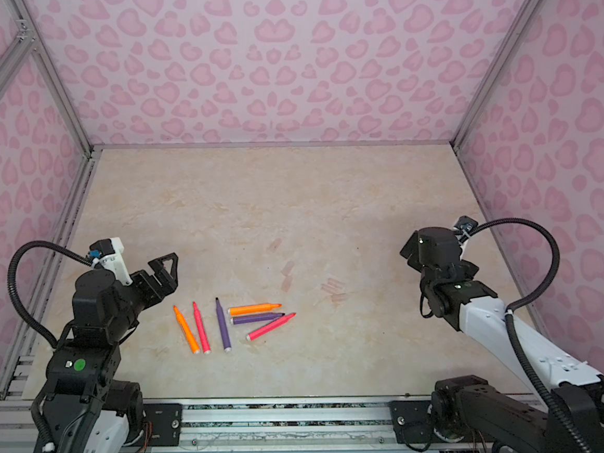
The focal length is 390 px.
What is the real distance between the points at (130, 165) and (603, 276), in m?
1.173
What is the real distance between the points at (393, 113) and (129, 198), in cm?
82.3
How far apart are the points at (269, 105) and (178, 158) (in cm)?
32.6
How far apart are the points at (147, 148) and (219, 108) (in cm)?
27.2
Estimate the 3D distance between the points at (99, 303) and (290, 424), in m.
0.467
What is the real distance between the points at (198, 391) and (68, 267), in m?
0.452
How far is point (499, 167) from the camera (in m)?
1.083
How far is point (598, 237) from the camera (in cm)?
78.6
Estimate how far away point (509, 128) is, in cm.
103.8
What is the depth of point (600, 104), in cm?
77.4
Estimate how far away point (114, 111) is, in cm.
116.2
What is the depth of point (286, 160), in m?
1.207
